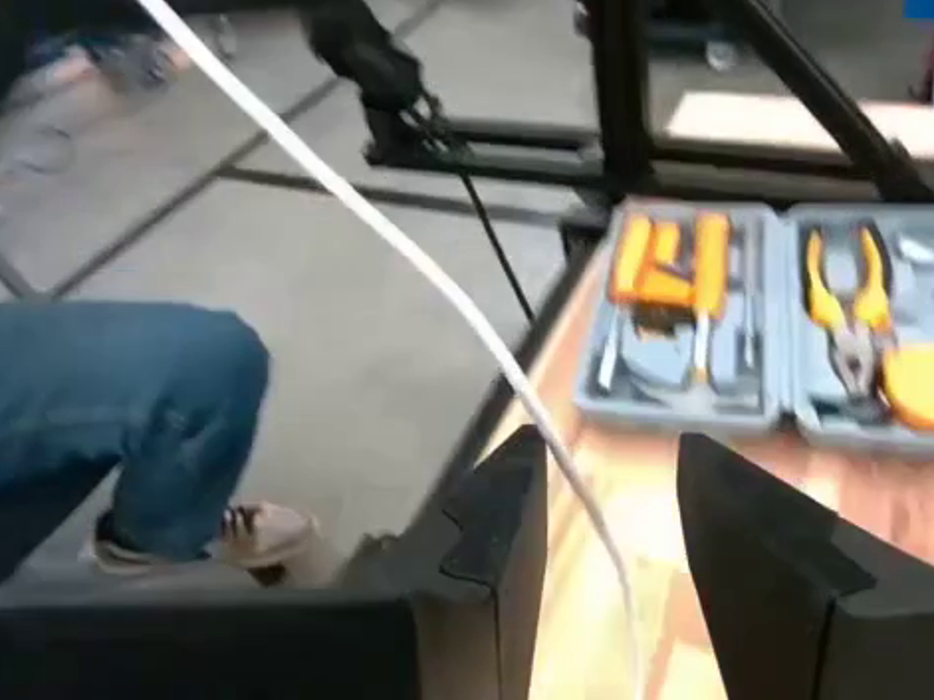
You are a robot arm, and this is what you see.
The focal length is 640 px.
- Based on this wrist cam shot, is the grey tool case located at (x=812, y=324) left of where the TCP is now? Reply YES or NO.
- NO
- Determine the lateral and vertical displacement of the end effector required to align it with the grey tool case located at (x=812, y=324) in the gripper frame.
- It's 150 mm right and 73 mm down in the gripper's frame.
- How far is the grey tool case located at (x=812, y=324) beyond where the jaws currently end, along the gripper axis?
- Something like 287 mm.
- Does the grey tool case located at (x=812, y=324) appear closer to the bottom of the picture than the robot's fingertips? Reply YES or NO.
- NO.
